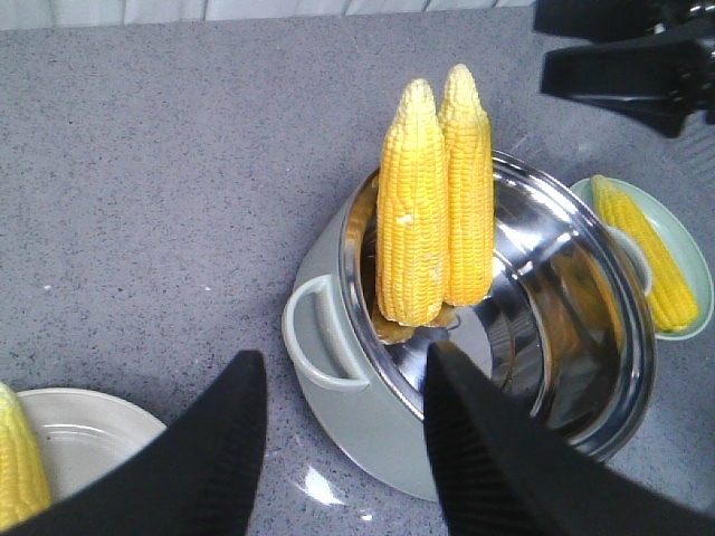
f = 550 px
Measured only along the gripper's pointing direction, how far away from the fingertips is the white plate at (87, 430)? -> 18.9 cm
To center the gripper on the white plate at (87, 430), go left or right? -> left
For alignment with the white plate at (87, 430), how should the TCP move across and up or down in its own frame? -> left by 16.1 cm, then down by 16.8 cm
